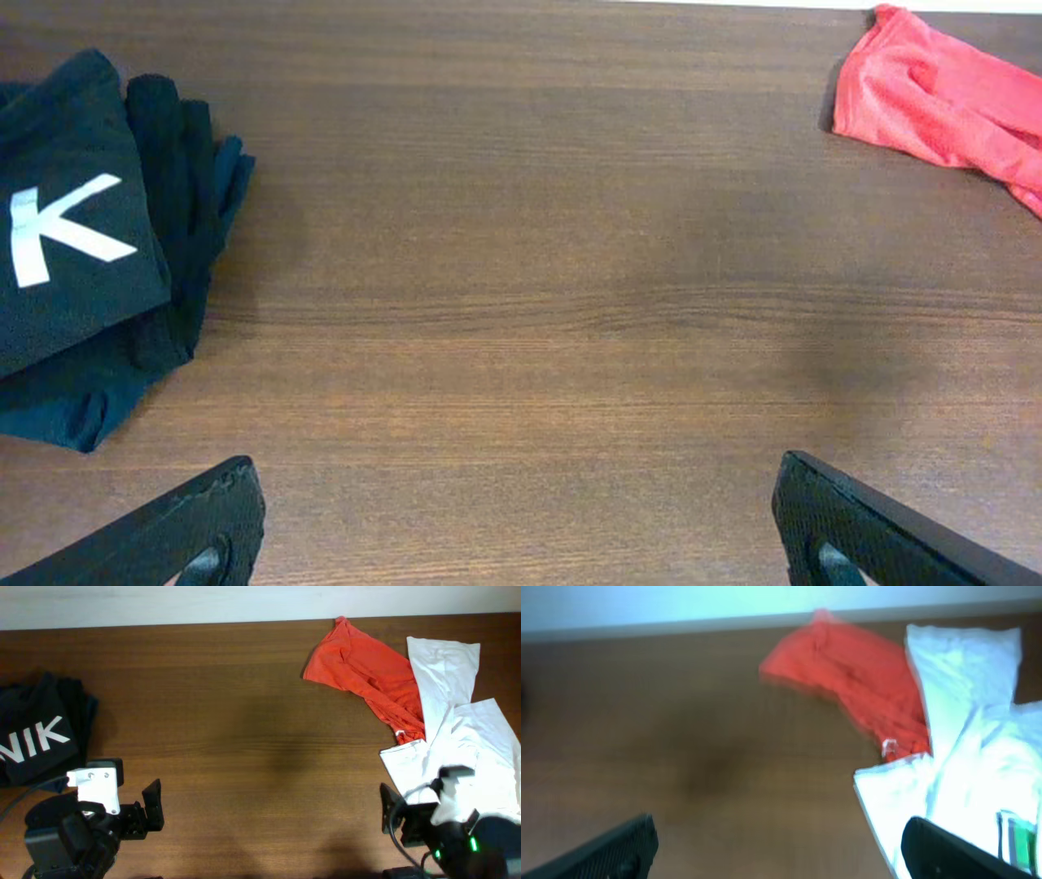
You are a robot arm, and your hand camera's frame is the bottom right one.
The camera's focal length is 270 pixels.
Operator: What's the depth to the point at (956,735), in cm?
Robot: Looks like 40.0 centimeters.
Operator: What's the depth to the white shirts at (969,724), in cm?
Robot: Looks like 41.3 centimeters.
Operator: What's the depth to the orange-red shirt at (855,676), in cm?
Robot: Looks like 51.6 centimeters.
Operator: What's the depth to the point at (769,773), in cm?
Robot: Looks like 43.4 centimeters.
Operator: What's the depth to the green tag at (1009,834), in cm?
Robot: Looks like 32.5 centimeters.
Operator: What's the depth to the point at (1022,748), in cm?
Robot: Looks like 38.1 centimeters.
